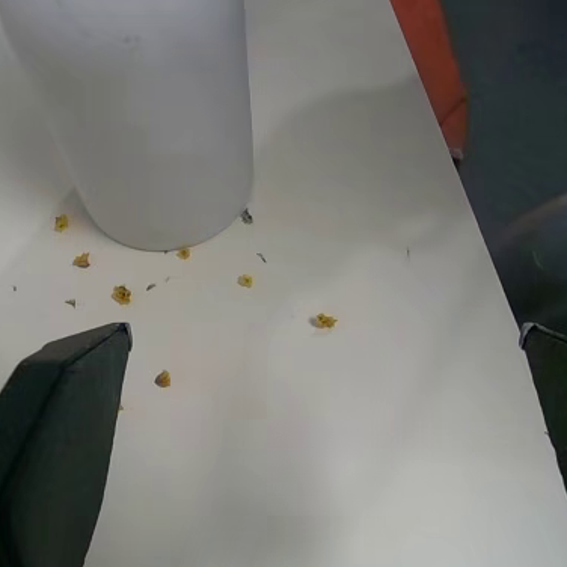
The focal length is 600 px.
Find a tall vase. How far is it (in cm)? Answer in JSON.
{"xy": [124, 27], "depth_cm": 16.1}
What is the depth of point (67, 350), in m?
0.085
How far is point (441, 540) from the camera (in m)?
0.181
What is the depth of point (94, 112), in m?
0.181
